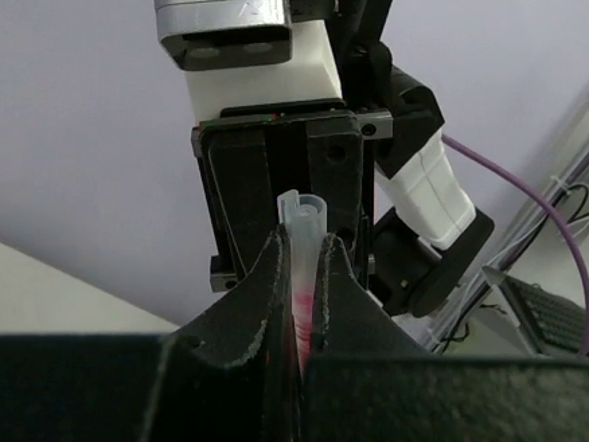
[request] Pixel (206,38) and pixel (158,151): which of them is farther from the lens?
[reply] pixel (158,151)
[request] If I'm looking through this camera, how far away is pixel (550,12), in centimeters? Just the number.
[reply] 82.4
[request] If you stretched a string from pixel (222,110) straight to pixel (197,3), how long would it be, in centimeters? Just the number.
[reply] 5.4
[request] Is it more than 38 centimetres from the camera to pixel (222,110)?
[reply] No
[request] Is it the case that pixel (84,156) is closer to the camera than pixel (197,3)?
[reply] No
